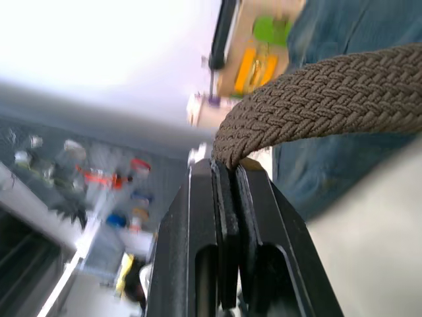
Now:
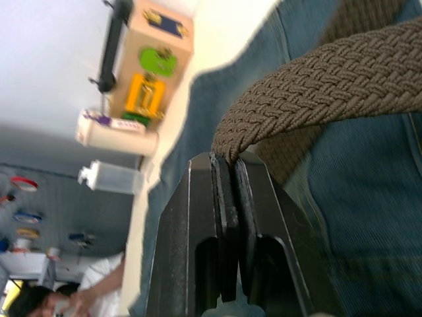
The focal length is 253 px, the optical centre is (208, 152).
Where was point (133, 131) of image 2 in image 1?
hidden
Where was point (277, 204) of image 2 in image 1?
on the gripper
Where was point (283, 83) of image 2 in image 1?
on the gripper
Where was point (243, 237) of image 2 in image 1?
on the gripper
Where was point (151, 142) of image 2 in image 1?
hidden
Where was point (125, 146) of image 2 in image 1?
hidden
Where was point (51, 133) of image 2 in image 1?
[163, 120]
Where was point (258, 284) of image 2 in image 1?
on the gripper
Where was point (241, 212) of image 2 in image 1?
on the gripper
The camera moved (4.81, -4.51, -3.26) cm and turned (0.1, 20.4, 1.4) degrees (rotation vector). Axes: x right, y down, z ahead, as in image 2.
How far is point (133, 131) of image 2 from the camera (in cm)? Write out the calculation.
Match in image 1: hidden, so can't triangulate
Estimated depth: about 65.0 cm
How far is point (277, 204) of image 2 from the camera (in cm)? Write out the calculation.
Match in image 1: it moves with the camera, so can't triangulate
Estimated depth: about 6.3 cm
